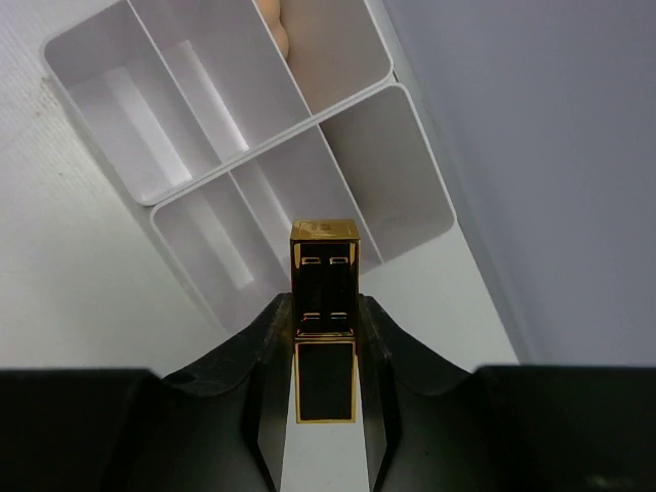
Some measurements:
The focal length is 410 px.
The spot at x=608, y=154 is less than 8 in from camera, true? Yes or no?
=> No.
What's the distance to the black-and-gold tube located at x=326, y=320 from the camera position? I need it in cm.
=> 13.5 cm.
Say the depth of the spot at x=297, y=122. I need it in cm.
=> 23.3 cm.
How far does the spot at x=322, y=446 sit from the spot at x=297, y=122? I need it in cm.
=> 28.9 cm.
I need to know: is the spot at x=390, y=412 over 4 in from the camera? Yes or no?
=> No.
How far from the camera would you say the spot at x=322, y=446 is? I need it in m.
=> 0.368 m.
